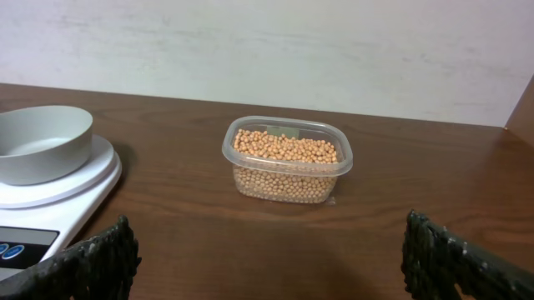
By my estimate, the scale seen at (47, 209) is 10.9 inches from the camera.
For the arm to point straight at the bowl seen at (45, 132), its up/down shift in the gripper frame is 2.0 inches down.
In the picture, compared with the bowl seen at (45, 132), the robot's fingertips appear lower.
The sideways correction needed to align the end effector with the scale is 8.9 inches to the left.
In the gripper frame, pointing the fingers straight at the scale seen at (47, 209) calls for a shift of 8.9 inches to the left and 4.0 inches down.
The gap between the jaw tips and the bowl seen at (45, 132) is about 14.9 inches.
